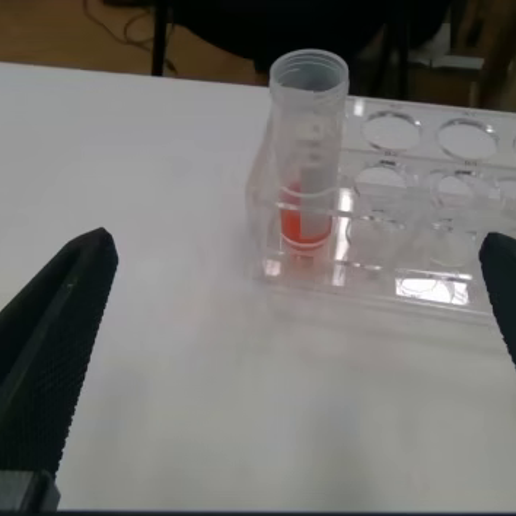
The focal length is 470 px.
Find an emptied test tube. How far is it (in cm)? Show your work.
Position in the image: (311, 70)
Endpoints: (271, 149), (340, 149)
Span in the image = 340 − 271 = 69 px
True span ≈ 2.9 cm
Distance from the camera = focal length × true span / span in the image = 470 × 2.9 / 69 = 19.8 cm
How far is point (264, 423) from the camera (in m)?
0.228
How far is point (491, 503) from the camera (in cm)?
20.4
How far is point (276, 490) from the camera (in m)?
0.211
